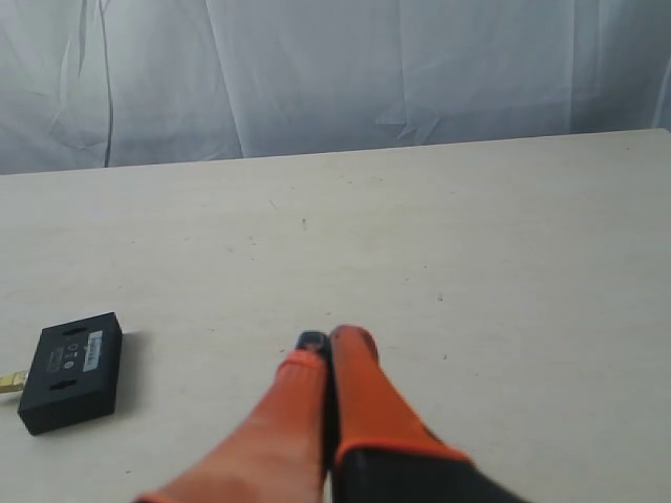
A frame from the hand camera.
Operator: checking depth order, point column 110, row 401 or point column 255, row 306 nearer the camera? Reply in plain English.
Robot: point column 110, row 401
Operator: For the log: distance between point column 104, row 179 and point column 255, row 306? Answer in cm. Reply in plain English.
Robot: Somewhere around 36.3cm.
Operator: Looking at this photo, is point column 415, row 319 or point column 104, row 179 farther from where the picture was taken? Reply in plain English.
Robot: Point column 104, row 179 is more distant.
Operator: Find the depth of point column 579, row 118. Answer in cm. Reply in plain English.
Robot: Approximately 70.6cm.
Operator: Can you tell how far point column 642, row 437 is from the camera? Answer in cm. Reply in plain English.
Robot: About 29.6cm.
